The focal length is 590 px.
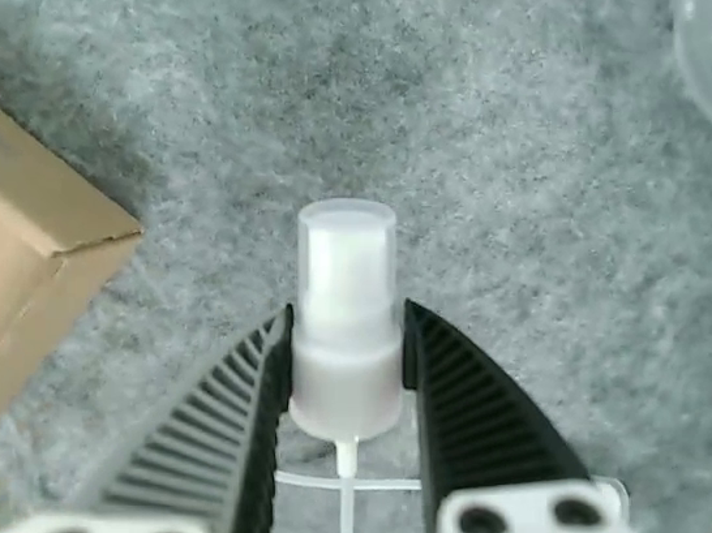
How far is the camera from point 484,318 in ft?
0.61

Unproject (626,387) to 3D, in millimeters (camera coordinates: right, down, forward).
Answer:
(88, 40, 191)

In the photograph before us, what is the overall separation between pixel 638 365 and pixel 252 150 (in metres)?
0.14

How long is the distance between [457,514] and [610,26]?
15.0cm

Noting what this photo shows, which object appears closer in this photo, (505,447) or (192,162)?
(505,447)

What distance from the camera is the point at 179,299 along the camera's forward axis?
0.19 meters

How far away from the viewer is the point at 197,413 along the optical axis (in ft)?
0.33

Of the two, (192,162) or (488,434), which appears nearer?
(488,434)

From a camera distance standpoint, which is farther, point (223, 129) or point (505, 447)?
point (223, 129)

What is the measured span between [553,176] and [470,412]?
0.10 m

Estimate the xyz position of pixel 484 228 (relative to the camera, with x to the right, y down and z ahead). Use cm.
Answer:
(4.0, -1.2, 18.2)

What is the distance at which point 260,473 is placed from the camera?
9.4 centimetres

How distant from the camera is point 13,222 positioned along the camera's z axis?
0.444 feet

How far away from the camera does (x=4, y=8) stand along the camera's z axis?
0.575 ft

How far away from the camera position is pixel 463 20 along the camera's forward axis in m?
0.17

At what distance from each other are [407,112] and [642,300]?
0.311 ft

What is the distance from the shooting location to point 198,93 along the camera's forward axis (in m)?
0.18

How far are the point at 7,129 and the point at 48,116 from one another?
0.01m

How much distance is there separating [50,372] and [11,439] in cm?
2.9

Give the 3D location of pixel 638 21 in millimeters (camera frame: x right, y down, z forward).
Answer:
(82, -71, 168)

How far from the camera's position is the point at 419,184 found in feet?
0.59
